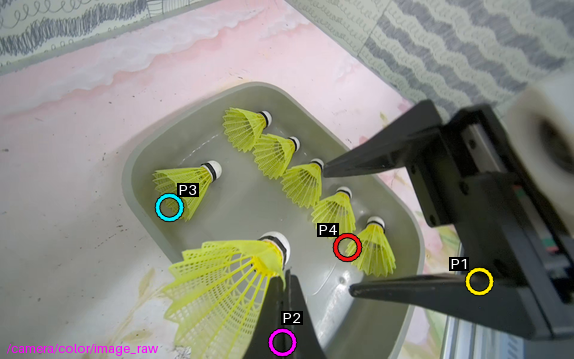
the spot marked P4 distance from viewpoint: 12 in.
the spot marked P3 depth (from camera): 10 in.
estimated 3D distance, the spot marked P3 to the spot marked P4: 10 in.
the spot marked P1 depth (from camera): 4 in.
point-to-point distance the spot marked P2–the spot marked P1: 4 in.
